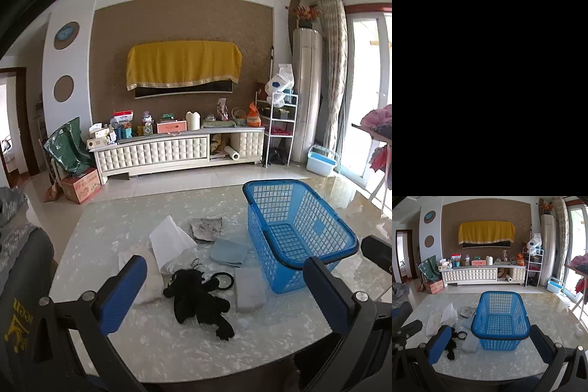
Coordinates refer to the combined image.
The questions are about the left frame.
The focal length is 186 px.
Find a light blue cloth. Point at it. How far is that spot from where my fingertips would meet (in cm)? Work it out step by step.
Where the fingertips would meet: pixel (222, 250), depth ≈ 13.1 cm
Light blue cloth: pixel (228, 255), depth ≈ 40.2 cm
Forward = object depth − fingertip depth = 40.2 − 13.1 = 27.1 cm
Right of the fingertips ≈ 1.3 cm
Down from the fingertips ≈ 8.4 cm
Total distance = √(forward² + right² + down²) = √(27.1² + 1.3² + 8.4²) = 28.4 cm
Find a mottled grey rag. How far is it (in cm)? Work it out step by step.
Pixel: (207, 229)
Opposite edges: (189, 229), (220, 229)
Span in pixels = 220 − 189 = 31 px
Physical span ≈ 8.1 cm
Distance = focal length × physical span / span in pixels = 186 × 8.1 / 31 = 48.6 cm
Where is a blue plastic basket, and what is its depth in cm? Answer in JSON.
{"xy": [299, 235], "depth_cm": 45.2}
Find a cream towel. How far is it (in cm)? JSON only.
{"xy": [151, 283], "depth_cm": 33.5}
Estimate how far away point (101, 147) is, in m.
1.311
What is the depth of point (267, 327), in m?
0.264
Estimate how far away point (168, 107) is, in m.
1.606
